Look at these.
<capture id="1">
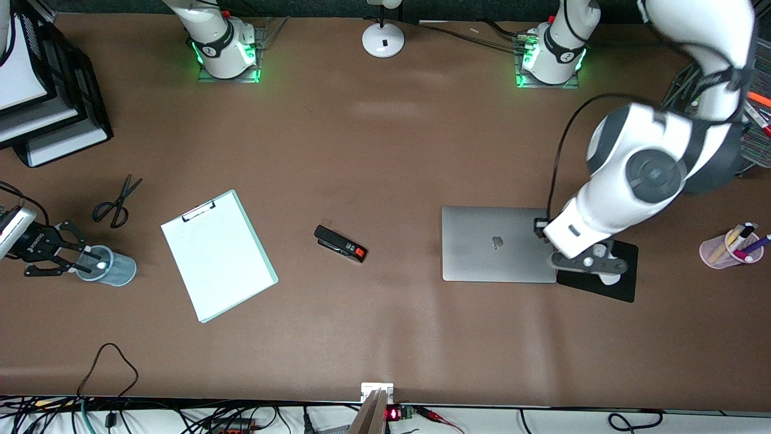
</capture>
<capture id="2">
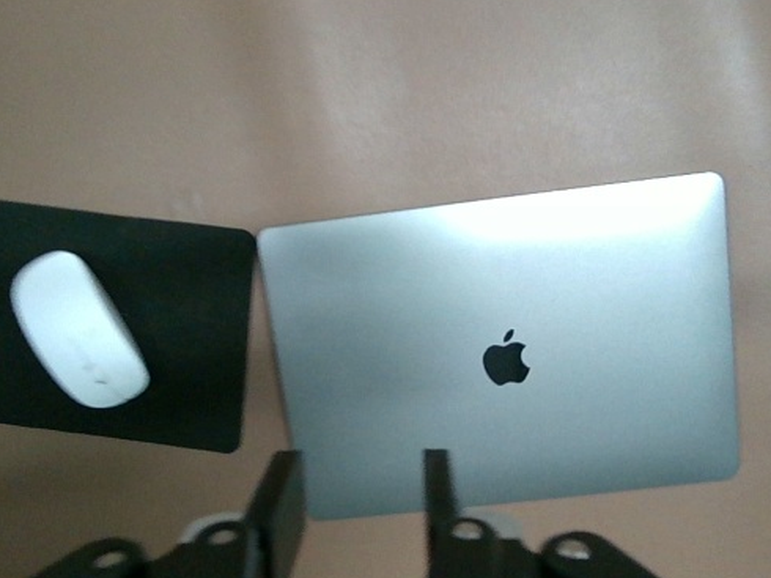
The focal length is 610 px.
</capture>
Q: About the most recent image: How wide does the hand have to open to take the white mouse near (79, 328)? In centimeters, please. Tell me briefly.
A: The white mouse near (79, 328) measures 5.9 cm across.
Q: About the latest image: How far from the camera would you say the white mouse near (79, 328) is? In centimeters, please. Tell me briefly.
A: Measured from the camera, the white mouse near (79, 328) is 40.1 cm away.
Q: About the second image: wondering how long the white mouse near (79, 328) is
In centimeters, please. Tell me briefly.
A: Measured along its longest side, the white mouse near (79, 328) is about 11.3 cm.
